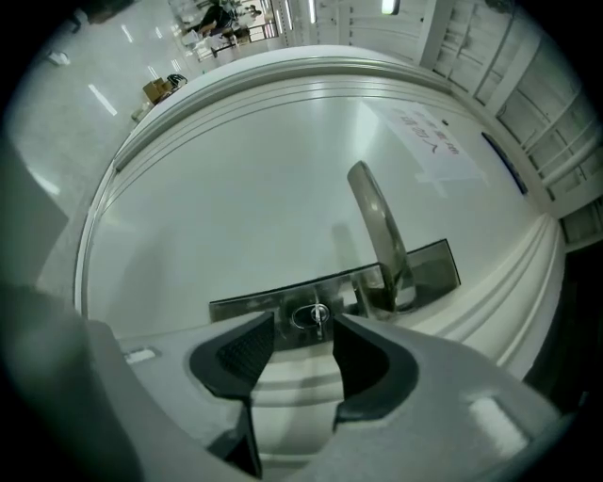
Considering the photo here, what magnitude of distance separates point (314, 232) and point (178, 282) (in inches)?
8.39

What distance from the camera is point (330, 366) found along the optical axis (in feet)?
0.368

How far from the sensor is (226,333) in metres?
0.064

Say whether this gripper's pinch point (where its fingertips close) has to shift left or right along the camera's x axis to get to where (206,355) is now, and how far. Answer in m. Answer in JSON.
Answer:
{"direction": "left", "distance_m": 0.035}

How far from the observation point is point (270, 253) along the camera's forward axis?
16.8 cm

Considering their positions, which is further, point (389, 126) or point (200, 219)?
point (389, 126)

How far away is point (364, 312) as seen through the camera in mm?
133

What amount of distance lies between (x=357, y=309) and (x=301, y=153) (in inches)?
9.32

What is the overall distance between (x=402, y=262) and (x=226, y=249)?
0.633 feet

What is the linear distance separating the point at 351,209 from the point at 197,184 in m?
0.274

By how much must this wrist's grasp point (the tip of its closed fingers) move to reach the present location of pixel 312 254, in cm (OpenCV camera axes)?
(1.9, -3.5, 5.6)

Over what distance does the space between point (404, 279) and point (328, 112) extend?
1.165 feet

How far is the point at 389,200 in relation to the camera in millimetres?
172

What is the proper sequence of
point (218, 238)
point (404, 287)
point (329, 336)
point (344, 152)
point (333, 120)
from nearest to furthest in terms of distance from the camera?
point (404, 287)
point (329, 336)
point (218, 238)
point (344, 152)
point (333, 120)

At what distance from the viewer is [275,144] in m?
0.230

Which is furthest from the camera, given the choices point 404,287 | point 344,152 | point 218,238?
point 344,152

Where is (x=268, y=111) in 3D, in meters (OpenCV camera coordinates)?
(-0.085, -0.320, 0.280)

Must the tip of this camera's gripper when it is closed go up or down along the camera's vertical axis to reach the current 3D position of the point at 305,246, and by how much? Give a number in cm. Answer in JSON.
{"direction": "up", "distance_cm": 4.4}

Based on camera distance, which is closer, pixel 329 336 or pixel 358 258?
pixel 329 336

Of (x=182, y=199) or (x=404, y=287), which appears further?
(x=182, y=199)

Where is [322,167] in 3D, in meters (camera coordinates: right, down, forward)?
(0.032, -0.109, 0.201)

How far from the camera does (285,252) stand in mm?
166

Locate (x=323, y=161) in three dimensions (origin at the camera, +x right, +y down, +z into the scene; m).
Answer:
(0.034, -0.121, 0.204)

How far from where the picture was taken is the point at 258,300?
15.0cm

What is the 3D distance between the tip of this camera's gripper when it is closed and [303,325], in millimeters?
48

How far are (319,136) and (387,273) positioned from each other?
0.832ft

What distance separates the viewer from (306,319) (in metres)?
0.137
